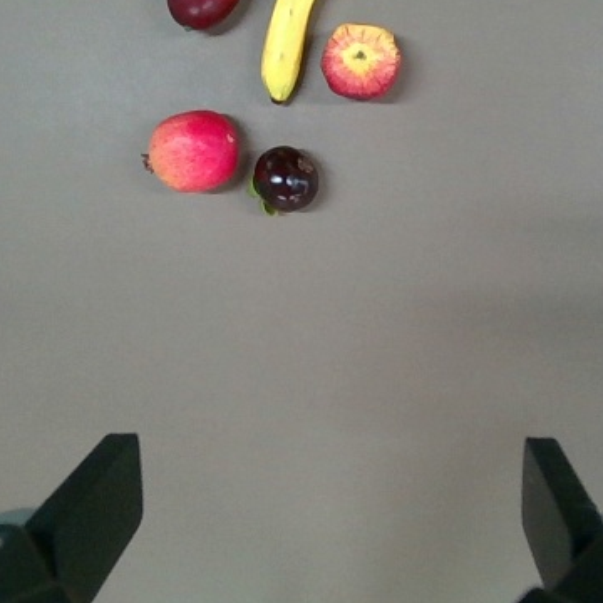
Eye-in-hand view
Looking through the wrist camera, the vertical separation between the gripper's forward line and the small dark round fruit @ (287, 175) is 7.0cm up.
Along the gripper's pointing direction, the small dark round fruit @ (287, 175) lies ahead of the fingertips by 42.5cm.
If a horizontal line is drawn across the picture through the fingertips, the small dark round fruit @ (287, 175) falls above it.
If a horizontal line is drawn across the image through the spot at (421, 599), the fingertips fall above it.
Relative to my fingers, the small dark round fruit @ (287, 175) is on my left.
